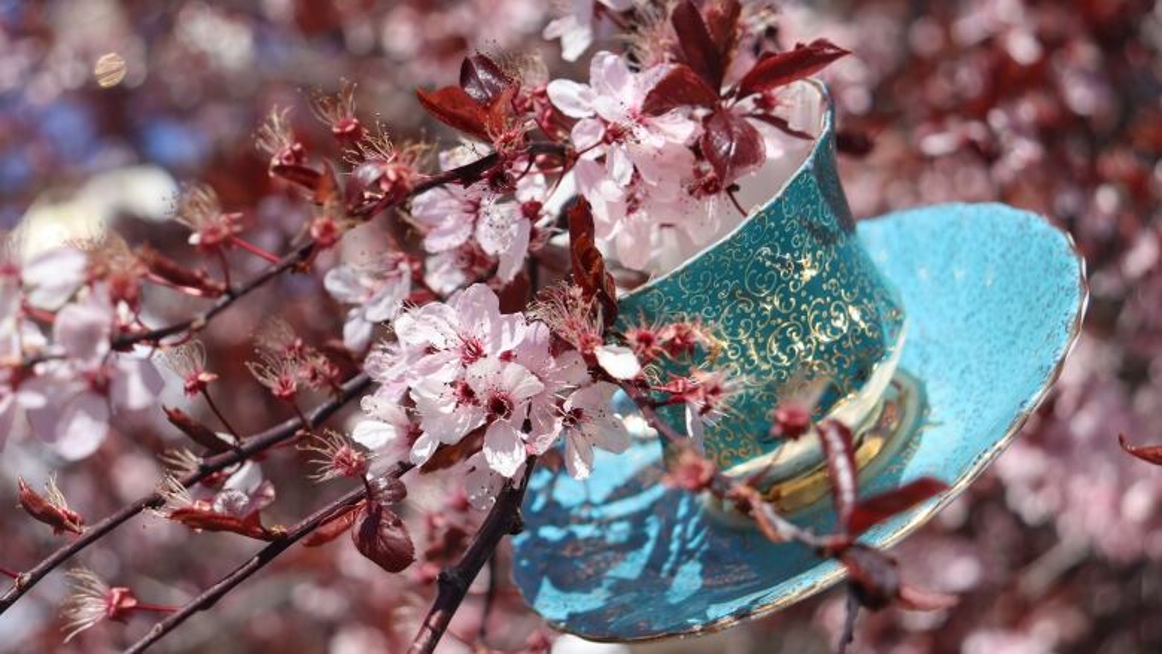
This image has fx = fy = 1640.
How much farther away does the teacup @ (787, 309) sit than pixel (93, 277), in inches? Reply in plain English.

Subtracting the depth of pixel (93, 277) from that of the teacup @ (787, 309) gives 1.7 in.

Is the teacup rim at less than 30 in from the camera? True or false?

True

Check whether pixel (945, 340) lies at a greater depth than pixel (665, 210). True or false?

True

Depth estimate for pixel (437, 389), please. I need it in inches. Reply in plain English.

Relative to the camera, pixel (437, 389) sits at a depth of 11.3 in.

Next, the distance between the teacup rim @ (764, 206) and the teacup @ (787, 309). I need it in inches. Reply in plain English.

Measured point to point, the teacup rim @ (764, 206) and the teacup @ (787, 309) are 0.9 in apart.

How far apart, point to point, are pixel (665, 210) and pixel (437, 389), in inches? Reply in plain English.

As the crow flies, pixel (665, 210) to pixel (437, 389) is 2.5 in.

